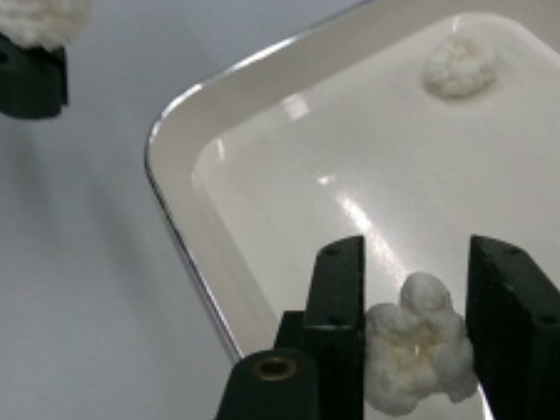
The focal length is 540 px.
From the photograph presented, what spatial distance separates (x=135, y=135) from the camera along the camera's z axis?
0.698 ft

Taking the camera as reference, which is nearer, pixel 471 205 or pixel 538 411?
pixel 538 411

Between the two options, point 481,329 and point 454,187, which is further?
point 454,187

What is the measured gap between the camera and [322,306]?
0.255ft

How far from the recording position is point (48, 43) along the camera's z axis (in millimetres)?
131

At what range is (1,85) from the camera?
14.5 centimetres

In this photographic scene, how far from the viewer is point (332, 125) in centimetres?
18.9

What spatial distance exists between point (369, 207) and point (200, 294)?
0.185 feet

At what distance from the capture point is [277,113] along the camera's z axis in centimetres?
19.9

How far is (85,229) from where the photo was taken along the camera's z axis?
0.629 feet

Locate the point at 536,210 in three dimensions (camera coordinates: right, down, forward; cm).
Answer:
(7.5, 0.0, 14.9)

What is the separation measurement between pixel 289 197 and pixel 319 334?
0.106 meters

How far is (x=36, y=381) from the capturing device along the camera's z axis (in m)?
0.163

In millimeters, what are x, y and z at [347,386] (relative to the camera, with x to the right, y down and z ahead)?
(9, 24, 72)

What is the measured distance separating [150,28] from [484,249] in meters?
0.203

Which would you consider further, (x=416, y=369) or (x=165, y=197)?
(x=165, y=197)

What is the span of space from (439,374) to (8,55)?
0.407 ft
